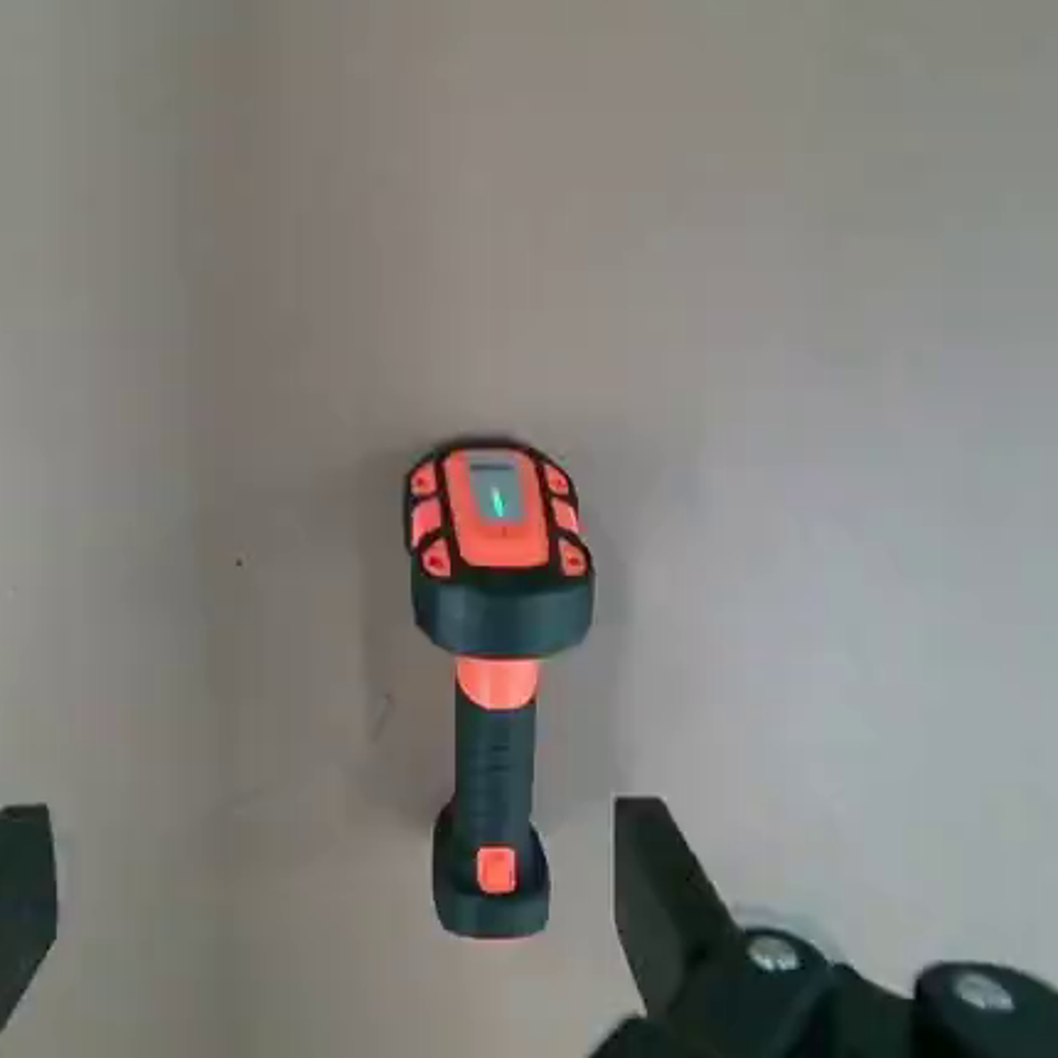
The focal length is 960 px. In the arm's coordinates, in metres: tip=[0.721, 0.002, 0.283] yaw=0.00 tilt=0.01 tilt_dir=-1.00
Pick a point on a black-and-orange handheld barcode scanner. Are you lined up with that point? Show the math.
Black-and-orange handheld barcode scanner: at (503, 564)
Spot straight below the gripper: (374, 520)
Gap right in the picture ≈ 0.049 m
Gap up in the picture ≈ -0.003 m
Picture right, in the arm's axes = (cos(yaw), sin(yaw)) = (cos(0.00), sin(0.00)) = (1.000, 0.000)
Picture up, in the arm's axes = (-sin(yaw), cos(yaw)) = (0.000, 1.000)
Move = gap right × picture right + gap up × picture up = 0.049 × (1.000, 0.000) + (-0.003) × (0.000, 1.000) = (0.049, -0.003) m
Goal = tip + move = (0.721, 0.002) + (0.049, -0.003) = (0.770, -0.001) m
Length of the move = √(0.049² + (-0.003)²) = 0.049 m
Lined up (within 0.02 m)? 0.049 ≥ 0.02, so no
